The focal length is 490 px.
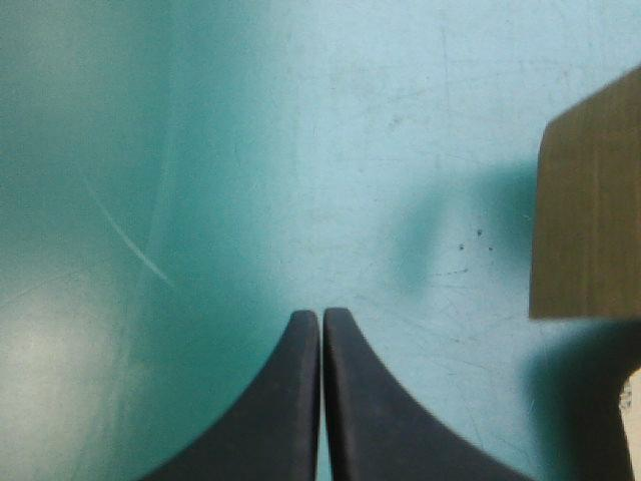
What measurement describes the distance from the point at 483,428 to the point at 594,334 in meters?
0.082

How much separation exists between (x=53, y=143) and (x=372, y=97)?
172 millimetres

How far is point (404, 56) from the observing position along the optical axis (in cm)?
29.0

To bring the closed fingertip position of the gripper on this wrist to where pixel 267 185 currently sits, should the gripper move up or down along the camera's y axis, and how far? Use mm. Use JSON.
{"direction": "up", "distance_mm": 48}

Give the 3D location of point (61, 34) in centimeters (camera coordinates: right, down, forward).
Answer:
(-13.6, -9.7, 26.7)

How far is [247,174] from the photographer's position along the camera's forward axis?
26.7 cm

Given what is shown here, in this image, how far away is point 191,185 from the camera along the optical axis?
262mm

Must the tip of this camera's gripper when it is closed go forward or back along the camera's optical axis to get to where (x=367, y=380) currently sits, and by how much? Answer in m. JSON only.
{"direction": "back", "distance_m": 0.036}

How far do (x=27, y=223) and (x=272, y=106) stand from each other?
0.454 feet

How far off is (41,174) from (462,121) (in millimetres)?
229

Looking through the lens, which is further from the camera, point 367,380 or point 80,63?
point 80,63

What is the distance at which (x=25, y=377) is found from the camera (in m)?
0.237

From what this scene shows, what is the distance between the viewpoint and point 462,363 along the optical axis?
0.264 metres

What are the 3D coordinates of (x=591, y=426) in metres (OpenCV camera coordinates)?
(0.146, 0.112, 0.267)

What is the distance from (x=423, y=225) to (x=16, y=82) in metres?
0.228

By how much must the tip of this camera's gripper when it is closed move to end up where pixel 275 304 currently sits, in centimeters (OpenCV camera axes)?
(-2.3, 1.4, 13.7)

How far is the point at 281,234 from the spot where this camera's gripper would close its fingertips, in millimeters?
147

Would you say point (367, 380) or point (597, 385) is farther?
point (597, 385)

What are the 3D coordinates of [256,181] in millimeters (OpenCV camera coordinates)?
(-32, -18, 267)

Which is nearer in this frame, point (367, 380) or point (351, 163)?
point (367, 380)

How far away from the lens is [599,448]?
265mm

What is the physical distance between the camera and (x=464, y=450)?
2.51 inches

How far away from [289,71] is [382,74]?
0.175ft

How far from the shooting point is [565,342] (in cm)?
27.3

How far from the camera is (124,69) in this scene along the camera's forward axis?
0.268 metres
